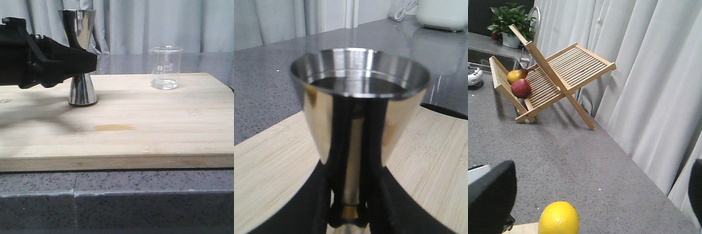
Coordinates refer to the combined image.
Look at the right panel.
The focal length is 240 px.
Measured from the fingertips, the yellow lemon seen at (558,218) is 290 millimetres away.
